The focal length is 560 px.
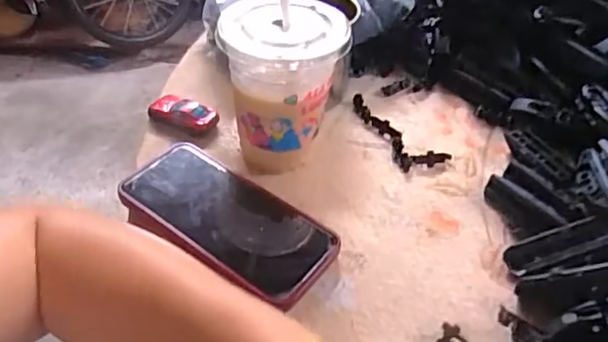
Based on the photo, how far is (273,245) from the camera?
0.51m

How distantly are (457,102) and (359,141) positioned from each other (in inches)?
4.43

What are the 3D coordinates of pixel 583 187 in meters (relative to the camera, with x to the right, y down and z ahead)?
(0.206, 0.011, 0.442)

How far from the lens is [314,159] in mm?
474

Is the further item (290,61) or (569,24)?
(569,24)

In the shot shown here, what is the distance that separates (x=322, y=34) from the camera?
1.298ft

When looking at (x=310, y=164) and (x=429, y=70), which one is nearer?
(x=310, y=164)

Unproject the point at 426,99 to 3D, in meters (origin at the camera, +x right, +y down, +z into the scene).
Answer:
(0.117, -0.070, 0.551)

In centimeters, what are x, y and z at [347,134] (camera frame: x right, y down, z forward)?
(3.8, -3.3, 50.3)

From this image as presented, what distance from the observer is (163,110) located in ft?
1.65

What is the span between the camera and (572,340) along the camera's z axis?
0.35 meters

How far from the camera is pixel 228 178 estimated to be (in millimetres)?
470

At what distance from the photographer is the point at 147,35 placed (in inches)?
75.23

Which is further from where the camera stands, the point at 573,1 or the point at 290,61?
the point at 573,1

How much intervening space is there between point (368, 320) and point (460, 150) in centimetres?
19.1

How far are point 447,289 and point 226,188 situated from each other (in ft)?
0.63

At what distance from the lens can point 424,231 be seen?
0.43 m

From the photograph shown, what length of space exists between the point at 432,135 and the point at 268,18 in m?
0.19

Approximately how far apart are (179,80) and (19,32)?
153.6 cm

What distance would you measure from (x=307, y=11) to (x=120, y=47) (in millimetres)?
1629

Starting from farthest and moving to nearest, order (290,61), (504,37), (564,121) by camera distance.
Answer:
1. (504,37)
2. (564,121)
3. (290,61)

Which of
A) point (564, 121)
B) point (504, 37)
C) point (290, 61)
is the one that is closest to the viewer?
point (290, 61)

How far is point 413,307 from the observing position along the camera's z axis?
0.38 metres
